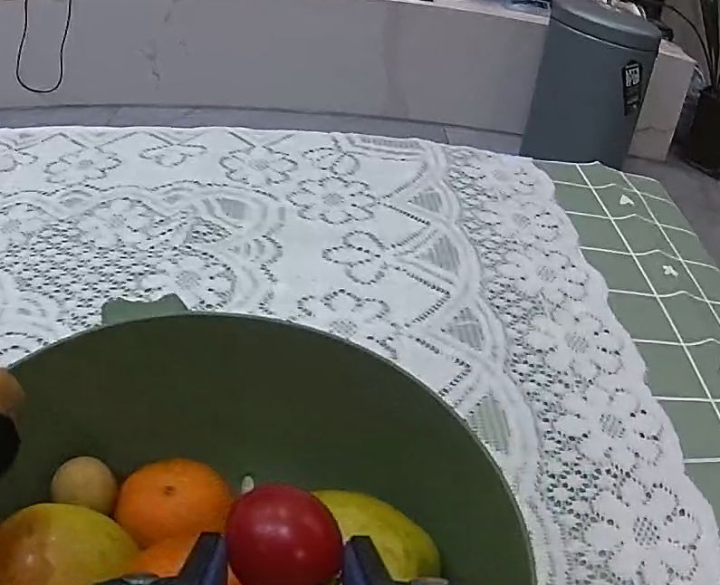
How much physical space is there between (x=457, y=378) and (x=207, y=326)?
0.15 m

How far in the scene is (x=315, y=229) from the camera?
453 millimetres

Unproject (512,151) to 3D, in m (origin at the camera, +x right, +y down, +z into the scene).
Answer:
(0.367, -0.343, 1.588)

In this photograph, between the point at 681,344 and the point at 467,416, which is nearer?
the point at 467,416

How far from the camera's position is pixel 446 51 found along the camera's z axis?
1530 millimetres

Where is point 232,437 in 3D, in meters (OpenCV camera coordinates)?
(-0.050, 0.057, 0.260)

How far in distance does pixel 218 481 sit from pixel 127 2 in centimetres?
147.1

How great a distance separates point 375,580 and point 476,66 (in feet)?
5.20

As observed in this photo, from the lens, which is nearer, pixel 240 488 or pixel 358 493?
pixel 358 493

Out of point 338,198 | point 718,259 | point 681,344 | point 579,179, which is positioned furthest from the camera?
point 718,259

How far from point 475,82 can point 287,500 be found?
156.1 cm

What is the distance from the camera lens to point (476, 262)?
0.44 m

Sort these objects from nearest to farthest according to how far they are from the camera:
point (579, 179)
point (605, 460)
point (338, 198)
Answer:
1. point (605, 460)
2. point (338, 198)
3. point (579, 179)

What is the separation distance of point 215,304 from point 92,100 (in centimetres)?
139.2

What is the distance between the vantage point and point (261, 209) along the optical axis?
0.47 meters

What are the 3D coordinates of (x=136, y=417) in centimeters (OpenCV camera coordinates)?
(-8.6, 4.7, 24.9)

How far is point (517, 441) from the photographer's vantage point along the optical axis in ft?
1.06

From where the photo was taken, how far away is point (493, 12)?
4.883 ft

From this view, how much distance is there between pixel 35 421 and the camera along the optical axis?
225mm

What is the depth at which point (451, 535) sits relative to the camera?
215 mm

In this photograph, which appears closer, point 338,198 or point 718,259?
point 338,198

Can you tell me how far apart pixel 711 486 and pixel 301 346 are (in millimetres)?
234

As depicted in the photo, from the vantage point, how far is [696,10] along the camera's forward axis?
160.1 centimetres
